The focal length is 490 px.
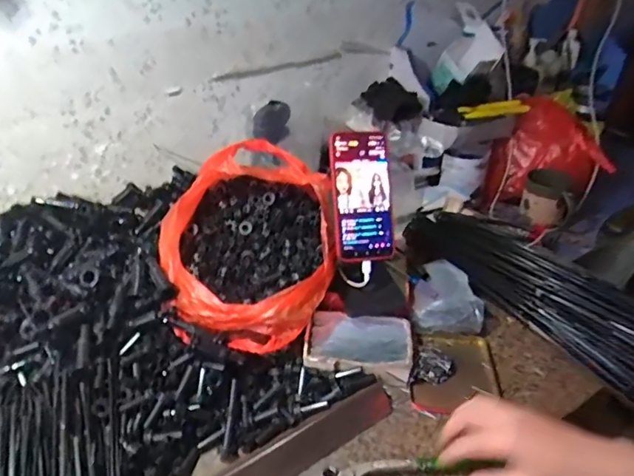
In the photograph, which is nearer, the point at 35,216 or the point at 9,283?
the point at 9,283

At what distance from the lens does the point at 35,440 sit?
470 millimetres

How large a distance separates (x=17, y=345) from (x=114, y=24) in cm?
45.9

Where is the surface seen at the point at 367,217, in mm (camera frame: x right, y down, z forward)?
(64, -26, 623)

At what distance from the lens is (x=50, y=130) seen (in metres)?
0.741

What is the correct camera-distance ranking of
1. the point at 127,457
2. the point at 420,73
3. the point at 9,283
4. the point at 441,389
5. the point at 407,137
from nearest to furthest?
the point at 127,457 < the point at 441,389 < the point at 9,283 < the point at 407,137 < the point at 420,73

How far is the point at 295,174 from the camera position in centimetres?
65.1

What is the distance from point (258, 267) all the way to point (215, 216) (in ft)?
0.334

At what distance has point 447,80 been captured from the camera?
106.0 centimetres

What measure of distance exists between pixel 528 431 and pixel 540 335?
258 mm

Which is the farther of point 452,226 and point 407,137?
point 407,137

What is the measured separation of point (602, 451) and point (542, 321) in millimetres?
255

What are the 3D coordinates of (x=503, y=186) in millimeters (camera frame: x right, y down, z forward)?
(383, -105, 1008)

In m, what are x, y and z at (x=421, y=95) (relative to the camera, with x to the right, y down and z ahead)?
(0.202, -0.274, 0.947)

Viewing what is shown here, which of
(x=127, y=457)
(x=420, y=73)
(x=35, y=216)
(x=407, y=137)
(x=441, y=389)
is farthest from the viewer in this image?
(x=420, y=73)

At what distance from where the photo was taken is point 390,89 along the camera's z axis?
3.234 ft

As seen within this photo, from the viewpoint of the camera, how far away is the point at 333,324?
24.85 inches

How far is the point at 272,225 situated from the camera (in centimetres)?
67.1

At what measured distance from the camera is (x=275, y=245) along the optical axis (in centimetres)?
65.2

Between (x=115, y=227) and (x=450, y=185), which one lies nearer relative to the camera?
(x=115, y=227)

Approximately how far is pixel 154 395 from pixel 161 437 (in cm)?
4.5

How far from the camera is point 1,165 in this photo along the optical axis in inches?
28.60

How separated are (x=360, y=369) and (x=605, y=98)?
3.463ft
